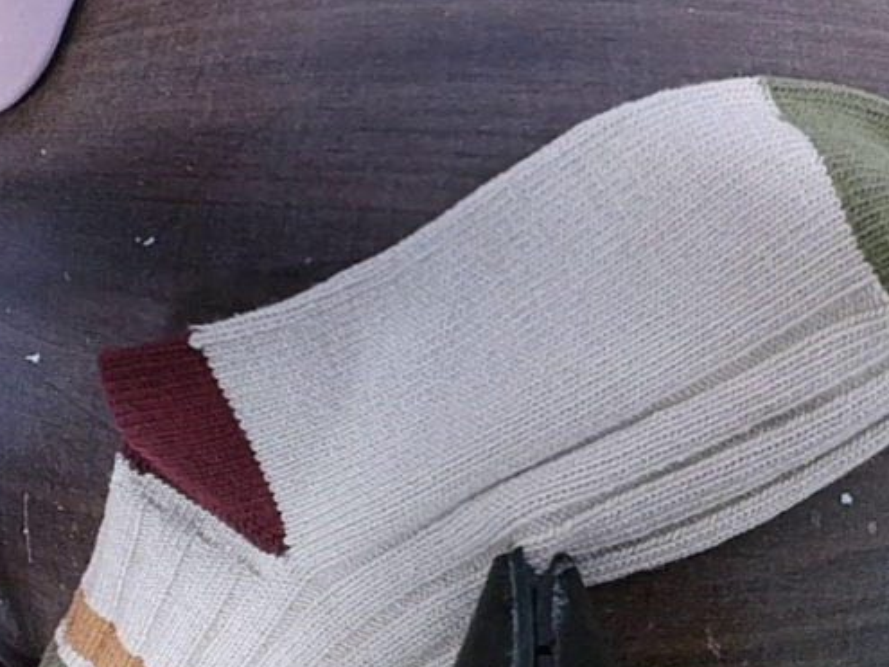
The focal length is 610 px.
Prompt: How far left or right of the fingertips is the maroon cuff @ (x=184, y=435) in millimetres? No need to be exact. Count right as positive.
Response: -64

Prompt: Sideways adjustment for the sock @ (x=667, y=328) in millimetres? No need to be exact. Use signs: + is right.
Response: 20

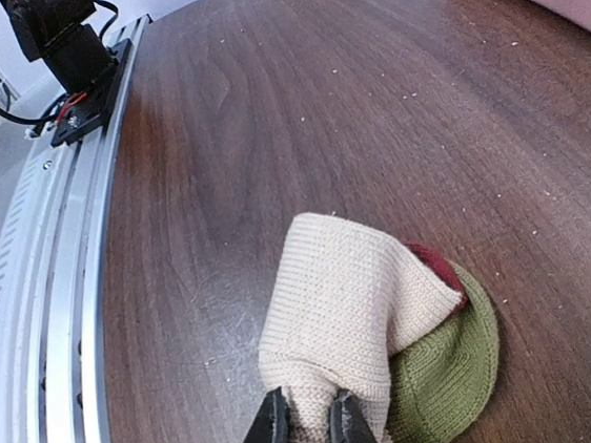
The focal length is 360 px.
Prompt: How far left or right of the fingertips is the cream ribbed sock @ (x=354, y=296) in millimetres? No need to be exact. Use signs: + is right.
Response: 11

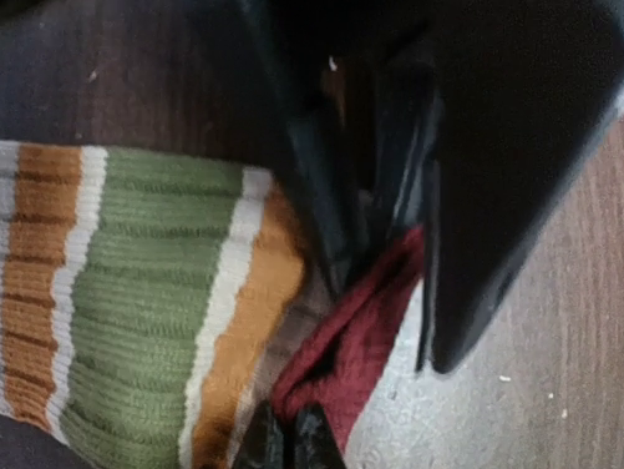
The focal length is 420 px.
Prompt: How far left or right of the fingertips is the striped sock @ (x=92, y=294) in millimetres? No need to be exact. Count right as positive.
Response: -49

